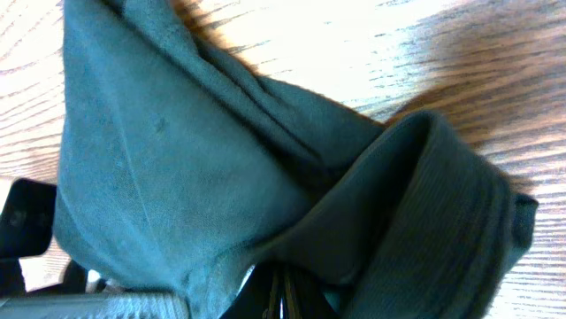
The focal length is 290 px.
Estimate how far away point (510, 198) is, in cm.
8.8
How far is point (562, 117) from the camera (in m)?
0.079
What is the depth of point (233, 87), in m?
0.109
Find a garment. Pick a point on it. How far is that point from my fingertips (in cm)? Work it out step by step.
Where the fingertips would meet: at (279, 263), depth ≈ 9.5 cm
Garment: at (228, 174), depth ≈ 11.3 cm
Ahead = object depth - fingertip depth = 11.3 - 9.5 = 1.8 cm
Right of the fingertips ≈ -2.0 cm
Down from the fingertips ≈ -2.9 cm
Total distance = sqrt(ahead^2 + right^2 + down^2) = sqrt(1.8^2 + (-2.0)^2 + (-2.9)^2) = 4.0 cm
